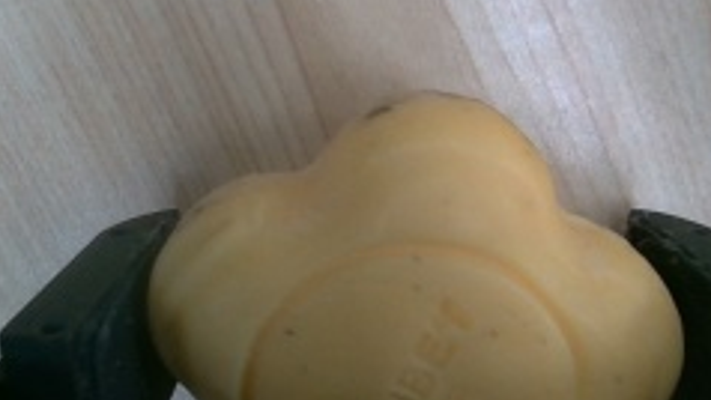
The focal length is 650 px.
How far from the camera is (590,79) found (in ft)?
0.32

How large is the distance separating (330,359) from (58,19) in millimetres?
66

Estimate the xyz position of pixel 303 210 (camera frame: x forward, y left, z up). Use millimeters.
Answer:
(64, 5, -1)

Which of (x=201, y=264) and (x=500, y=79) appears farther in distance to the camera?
(x=500, y=79)

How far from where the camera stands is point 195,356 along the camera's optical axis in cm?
6.6

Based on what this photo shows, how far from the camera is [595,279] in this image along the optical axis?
0.06 metres

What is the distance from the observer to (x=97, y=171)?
10.0cm

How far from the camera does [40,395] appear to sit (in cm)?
6.0

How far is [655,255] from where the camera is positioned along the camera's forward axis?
8.1 cm

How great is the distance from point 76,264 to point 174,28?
0.131ft

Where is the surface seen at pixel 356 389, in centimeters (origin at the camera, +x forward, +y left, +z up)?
(6.3, 0.0, -1.9)

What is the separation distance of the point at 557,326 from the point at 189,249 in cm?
3.7

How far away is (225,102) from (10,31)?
0.105 ft

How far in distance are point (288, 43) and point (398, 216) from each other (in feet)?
0.15

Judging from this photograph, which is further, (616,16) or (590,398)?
(616,16)

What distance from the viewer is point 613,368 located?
0.06m

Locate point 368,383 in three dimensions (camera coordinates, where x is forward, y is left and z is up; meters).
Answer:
(0.062, -0.001, -0.018)

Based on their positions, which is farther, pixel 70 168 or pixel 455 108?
pixel 70 168

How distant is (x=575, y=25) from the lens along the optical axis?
0.317 ft

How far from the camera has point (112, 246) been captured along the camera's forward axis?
7.7 centimetres
